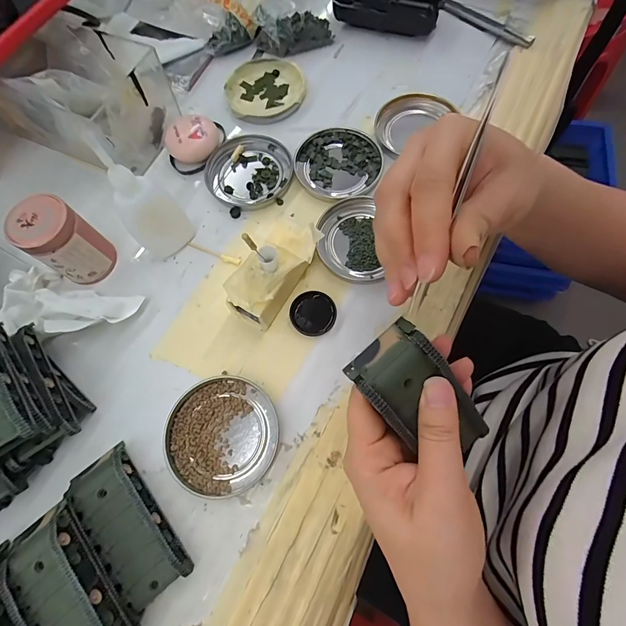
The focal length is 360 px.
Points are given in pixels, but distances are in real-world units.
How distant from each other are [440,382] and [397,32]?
1.292ft

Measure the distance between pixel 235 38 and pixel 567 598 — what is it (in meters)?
0.514

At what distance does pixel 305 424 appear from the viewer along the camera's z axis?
259 mm

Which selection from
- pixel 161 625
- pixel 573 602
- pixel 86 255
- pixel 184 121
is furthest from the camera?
pixel 184 121

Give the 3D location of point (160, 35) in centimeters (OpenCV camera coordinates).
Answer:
(-17.0, -30.9, 40.0)

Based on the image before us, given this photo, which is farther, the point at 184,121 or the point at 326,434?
the point at 184,121

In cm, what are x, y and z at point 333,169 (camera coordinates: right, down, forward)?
(1.9, -13.3, 33.3)

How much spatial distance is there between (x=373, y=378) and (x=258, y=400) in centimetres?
11.5

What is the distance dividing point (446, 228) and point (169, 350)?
0.726 ft

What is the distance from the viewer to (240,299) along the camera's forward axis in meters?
0.252

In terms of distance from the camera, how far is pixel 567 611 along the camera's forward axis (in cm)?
16.3

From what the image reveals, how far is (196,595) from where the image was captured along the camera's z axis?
22.8cm

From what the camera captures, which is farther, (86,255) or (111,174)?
(86,255)

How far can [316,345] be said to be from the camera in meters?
0.281

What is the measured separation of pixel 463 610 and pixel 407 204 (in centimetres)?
19.7

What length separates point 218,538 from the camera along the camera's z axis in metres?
0.237

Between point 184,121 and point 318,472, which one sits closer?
point 318,472

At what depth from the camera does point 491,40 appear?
379 millimetres

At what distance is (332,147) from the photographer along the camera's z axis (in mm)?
338

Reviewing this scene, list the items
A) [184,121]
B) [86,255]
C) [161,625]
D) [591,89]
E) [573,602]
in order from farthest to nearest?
[591,89] > [184,121] > [86,255] > [161,625] > [573,602]

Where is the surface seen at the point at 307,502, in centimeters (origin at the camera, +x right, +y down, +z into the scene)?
(-0.4, 12.7, 24.2)

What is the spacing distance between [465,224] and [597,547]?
162 mm

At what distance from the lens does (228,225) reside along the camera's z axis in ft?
1.045
